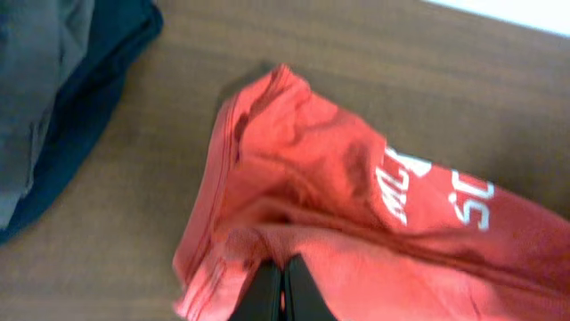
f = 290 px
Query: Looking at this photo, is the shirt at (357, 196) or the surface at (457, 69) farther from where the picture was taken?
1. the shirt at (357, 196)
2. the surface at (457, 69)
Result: 2
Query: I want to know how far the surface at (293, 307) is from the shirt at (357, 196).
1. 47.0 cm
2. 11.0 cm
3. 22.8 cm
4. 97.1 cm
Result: 3
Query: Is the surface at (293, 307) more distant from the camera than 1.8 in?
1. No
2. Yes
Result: 2
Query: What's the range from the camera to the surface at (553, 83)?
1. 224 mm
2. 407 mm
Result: 2
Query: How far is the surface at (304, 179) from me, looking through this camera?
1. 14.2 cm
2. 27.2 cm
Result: 2
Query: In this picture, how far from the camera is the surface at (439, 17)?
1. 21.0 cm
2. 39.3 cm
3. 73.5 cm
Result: 2
